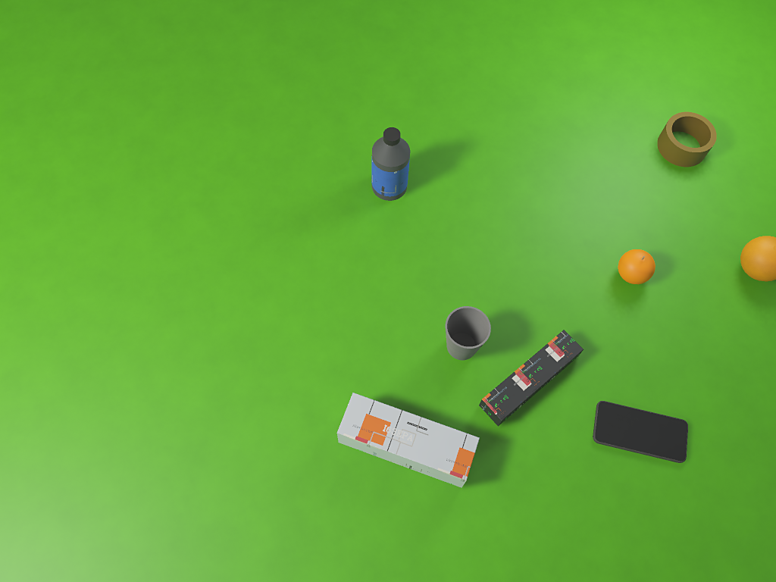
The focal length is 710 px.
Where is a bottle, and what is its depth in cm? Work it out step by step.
Position in the image: (390, 165)
Edge pixels: (372, 163), (409, 164)
Span in pixels = √((409 - 372)² + (164 - 163)²) = 37 px
Real span ≈ 6.5 cm
Depth = focal length × real span / span in pixels = 710 × 6.5 / 37 = 124.7 cm
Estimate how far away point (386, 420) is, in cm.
111.7
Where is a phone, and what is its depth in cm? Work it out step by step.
Position in the image: (640, 431)
Edge pixels: (595, 420), (686, 442)
Span in pixels = √((686 - 595)² + (442 - 420)²) = 94 px
Real span ≈ 15.1 cm
Depth = focal length × real span / span in pixels = 710 × 15.1 / 94 = 114.1 cm
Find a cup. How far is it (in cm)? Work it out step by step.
Position in the image: (466, 332)
Edge pixels: (466, 306), (470, 358)
Span in pixels = √((470 - 466)² + (358 - 306)²) = 52 px
Real span ≈ 8.7 cm
Depth = focal length × real span / span in pixels = 710 × 8.7 / 52 = 118.8 cm
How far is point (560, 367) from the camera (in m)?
1.191
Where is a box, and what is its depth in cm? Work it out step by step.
Position in the image: (408, 439)
Edge pixels: (343, 417), (471, 463)
Span in pixels = √((471 - 343)² + (463 - 417)²) = 136 px
Real span ≈ 21.0 cm
Depth = focal length × real span / span in pixels = 710 × 21.0 / 136 = 109.6 cm
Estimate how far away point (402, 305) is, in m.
1.274
